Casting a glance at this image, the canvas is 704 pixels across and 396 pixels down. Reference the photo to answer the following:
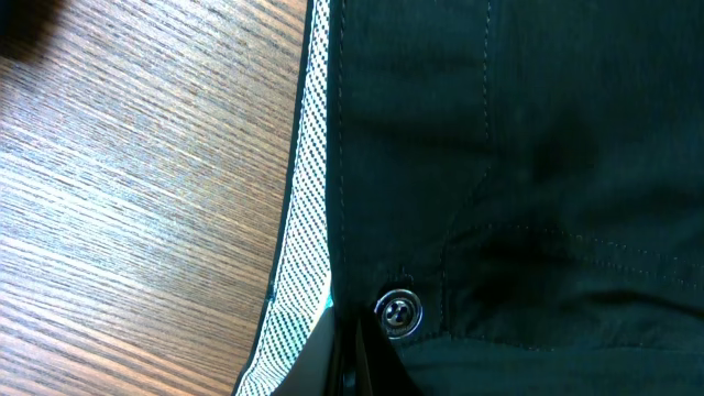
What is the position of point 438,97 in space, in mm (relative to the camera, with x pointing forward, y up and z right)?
(106, 30, 25)

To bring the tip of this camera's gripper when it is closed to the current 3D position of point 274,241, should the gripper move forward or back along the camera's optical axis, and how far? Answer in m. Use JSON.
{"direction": "forward", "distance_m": 0.026}

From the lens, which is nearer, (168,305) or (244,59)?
(244,59)

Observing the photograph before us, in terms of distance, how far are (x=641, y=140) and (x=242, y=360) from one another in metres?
0.16

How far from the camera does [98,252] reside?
4.62 inches

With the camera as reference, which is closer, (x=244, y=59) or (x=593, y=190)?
(x=244, y=59)

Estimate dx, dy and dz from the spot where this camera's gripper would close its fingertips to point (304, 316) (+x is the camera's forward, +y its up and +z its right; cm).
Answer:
(2.6, -0.6, -1.6)

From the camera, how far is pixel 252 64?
0.10m

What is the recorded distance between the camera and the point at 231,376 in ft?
0.46

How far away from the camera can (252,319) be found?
13.1cm

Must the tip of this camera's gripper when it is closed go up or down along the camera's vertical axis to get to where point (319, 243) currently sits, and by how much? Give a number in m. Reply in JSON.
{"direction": "up", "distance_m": 0.020}

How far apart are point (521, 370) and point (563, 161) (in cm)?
8.6

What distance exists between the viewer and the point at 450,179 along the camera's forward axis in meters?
0.12

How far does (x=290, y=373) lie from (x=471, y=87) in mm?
91

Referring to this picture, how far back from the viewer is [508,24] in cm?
10.2

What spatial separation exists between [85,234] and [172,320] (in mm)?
41

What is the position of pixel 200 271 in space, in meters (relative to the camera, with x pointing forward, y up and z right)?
(0.123, -0.025, -0.053)

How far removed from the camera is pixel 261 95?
0.345ft

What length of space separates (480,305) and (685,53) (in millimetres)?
104

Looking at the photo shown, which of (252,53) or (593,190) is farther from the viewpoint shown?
(593,190)

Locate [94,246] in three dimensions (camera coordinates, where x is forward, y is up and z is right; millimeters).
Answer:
(116, -16, -85)

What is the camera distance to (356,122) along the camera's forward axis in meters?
0.10

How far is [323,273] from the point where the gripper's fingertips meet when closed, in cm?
2.4

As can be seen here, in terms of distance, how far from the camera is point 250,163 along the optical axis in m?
0.11

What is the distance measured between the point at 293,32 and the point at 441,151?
56mm
